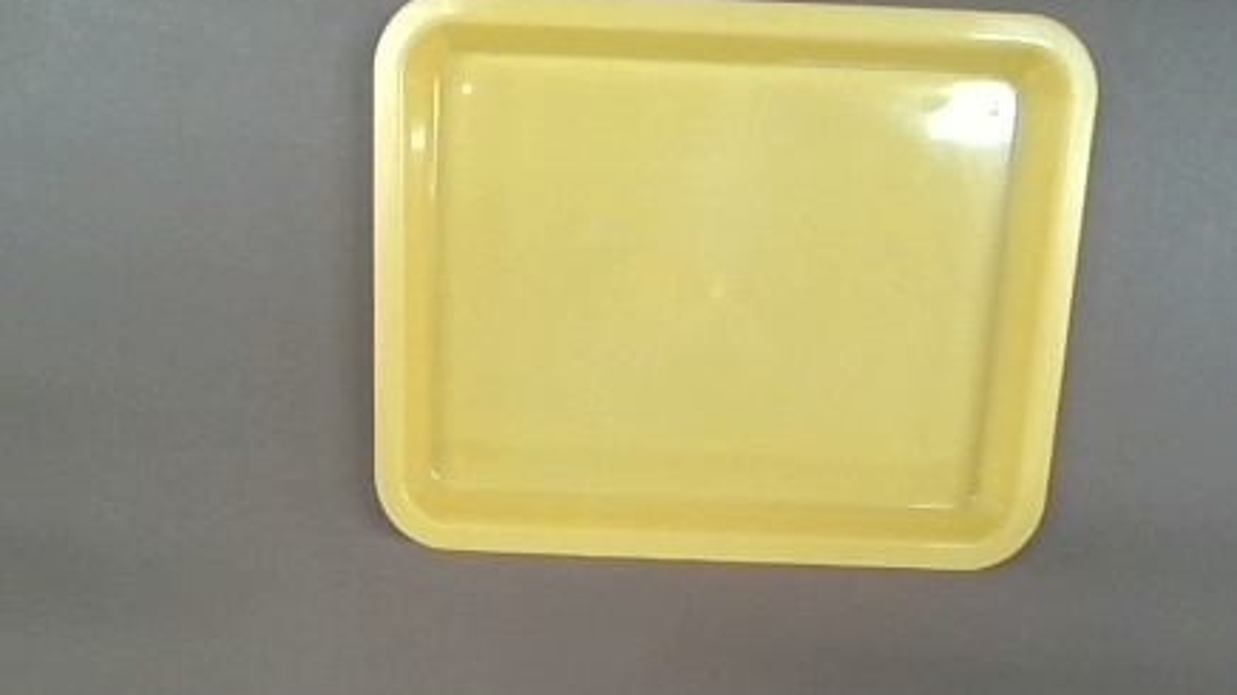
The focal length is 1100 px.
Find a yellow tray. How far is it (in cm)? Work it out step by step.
Location: (733, 15)
Edge pixels: (375, 265), (1069, 295)
Apparent size = √((1069 - 375)² + (295 - 265)²) = 695 px
Actual size ≈ 33.1 cm
Depth = focal length × actual size / apparent size = 1100 × 33.1 / 695 = 52.4 cm
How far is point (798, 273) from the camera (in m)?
0.547
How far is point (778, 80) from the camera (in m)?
0.527
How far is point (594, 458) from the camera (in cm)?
56.8
